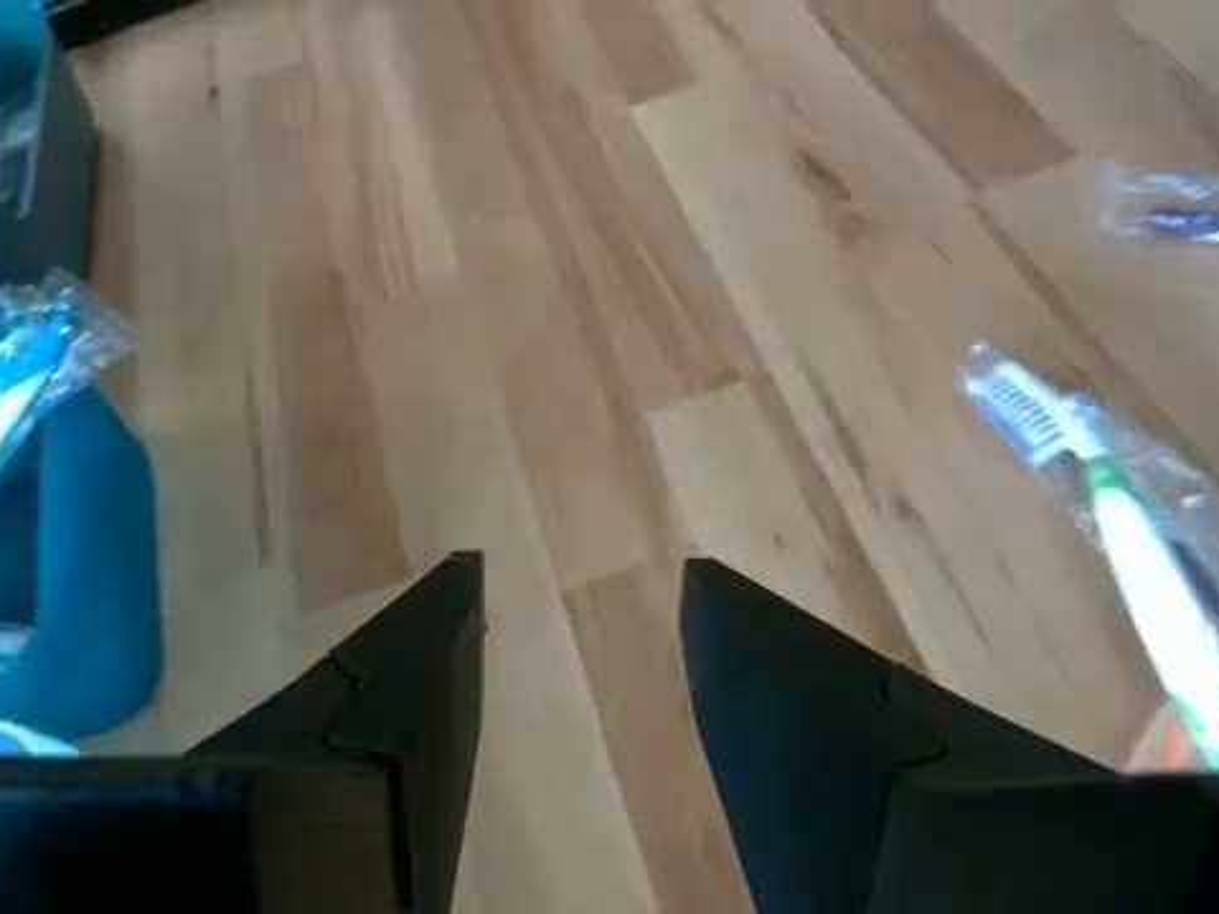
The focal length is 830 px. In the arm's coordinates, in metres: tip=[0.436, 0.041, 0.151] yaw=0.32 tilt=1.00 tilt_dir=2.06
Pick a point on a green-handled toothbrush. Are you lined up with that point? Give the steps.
Green-handled toothbrush: pixel (1154, 572)
Going straight down, the gripper lands at: (684, 828)
Gap right in the picture ~ 0.123 m
Gap up in the picture ~ 0.047 m
Picture right, in the arm's axes = (cos(yaw), sin(yaw)) = (cos(0.32), sin(0.32)) = (0.949, 0.315)
Picture up, in the arm's axes = (-sin(yaw), cos(yaw)) = (-0.315, 0.949)
Move = gap right * picture right + gap up * picture up = 0.123 * (0.949, 0.315) + 0.047 * (-0.315, 0.949) = (0.102, 0.083) m
New position = tip + move = (0.436, 0.041) + (0.102, 0.083) = (0.538, 0.124) m
Distance to move = sqrt(0.102**2 + 0.083**2) = 0.132 m
Lined up (within 0.02 m)? 0.132 >= 0.02, so no
